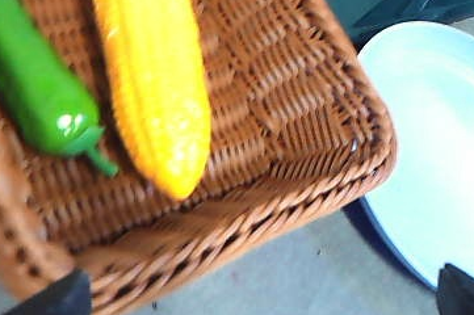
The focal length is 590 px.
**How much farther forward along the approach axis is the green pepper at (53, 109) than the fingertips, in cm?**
The green pepper at (53, 109) is 13.4 cm ahead.

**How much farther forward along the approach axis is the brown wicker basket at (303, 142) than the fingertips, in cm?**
The brown wicker basket at (303, 142) is 19.7 cm ahead.

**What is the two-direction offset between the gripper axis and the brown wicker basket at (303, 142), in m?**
The alignment correction needed for the brown wicker basket at (303, 142) in the gripper frame is 0.020 m right and 0.043 m down.

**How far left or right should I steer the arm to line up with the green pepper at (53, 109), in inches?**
I'd say 3.6 in left.

